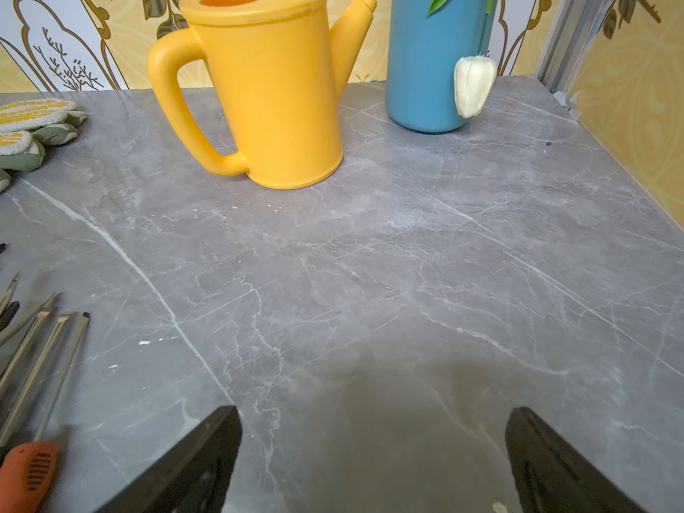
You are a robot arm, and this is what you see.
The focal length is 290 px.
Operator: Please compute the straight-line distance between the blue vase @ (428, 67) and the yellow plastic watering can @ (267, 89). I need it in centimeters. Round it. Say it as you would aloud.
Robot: Fifteen centimetres
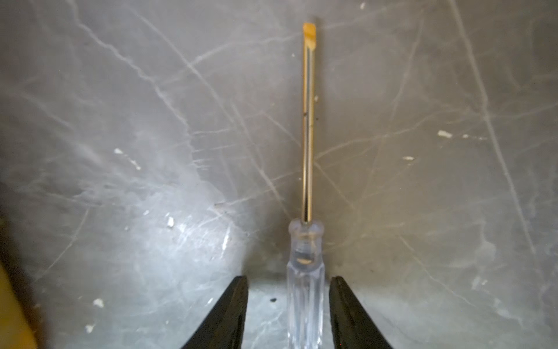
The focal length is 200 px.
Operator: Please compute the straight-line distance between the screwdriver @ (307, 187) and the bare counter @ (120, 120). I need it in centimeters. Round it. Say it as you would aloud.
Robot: Eight centimetres
